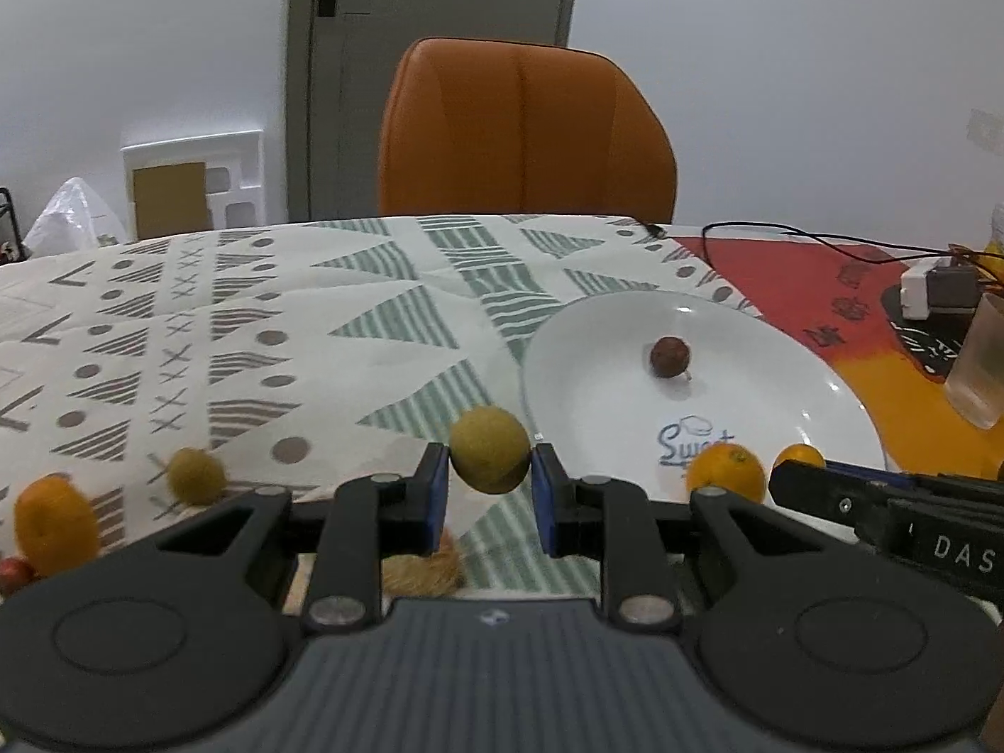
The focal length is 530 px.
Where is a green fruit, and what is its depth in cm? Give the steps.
Position in the image: (487, 438)
Edge pixels: (489, 406), (489, 493)
Size in the image = 493 − 406 = 87 px
Real size ≈ 2.4 cm
Distance = focal length × real size / size in the image = 530 × 2.4 / 87 = 14.6 cm
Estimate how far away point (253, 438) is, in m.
0.233
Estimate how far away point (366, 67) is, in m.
1.415
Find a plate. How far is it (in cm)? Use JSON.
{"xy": [755, 389], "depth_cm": 30.0}
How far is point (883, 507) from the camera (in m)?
0.124
